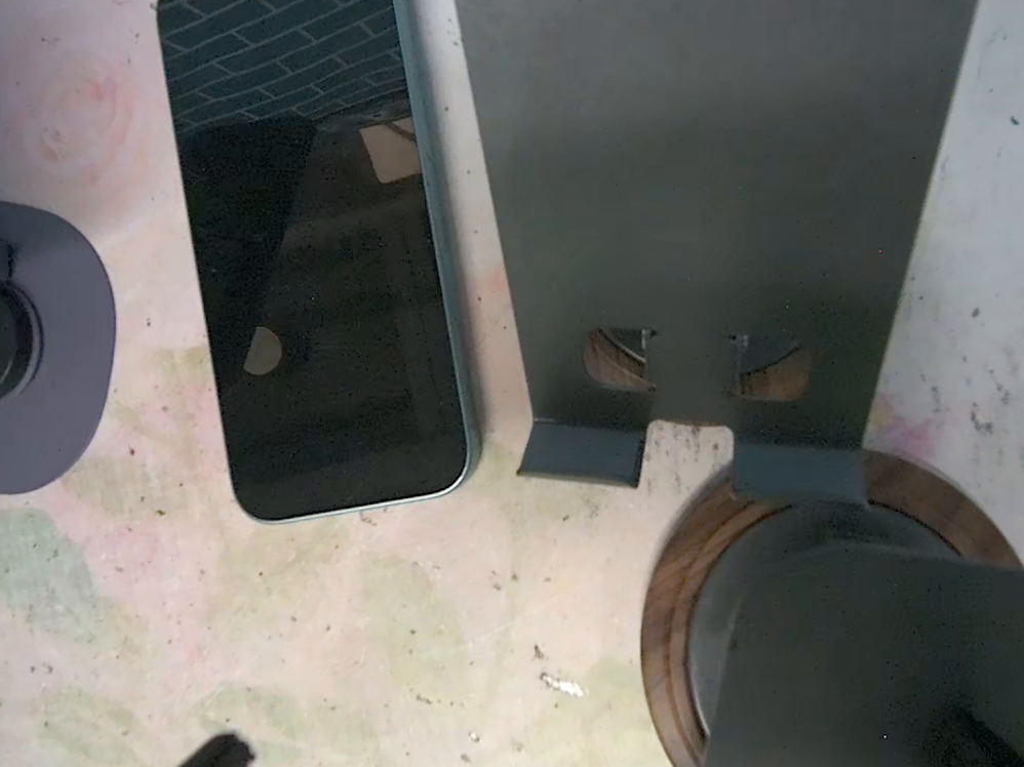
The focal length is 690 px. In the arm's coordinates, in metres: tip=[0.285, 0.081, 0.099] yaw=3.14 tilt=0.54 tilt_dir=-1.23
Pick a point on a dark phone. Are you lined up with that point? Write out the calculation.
Dark phone: pixel (310, 174)
Spot straight below the gripper: (637, 599)
Error right in the picture ≈ -0.089 m
Error up in the picture ≈ 0.103 m
Picture right, in the arm's axes = (cos(yaw), sin(yaw)) = (cos(3.14), sin(3.14)) = (-1.000, 0.002)
Picture up, in the arm's axes = (-sin(yaw), cos(yaw)) = (-0.002, -1.000)
Move = error right × picture right + error up × picture up = -0.089 × (-1.000, 0.002) + 0.103 × (-0.002, -1.000) = (0.089, -0.103) m
Goal = tip + move = (0.285, 0.081) + (0.089, -0.103) = (0.374, -0.022) m
Distance to move = √(0.089² + (-0.103)²) = 0.136 m
Lined up (within 0.02 m)? 0.136 ≥ 0.02, so no
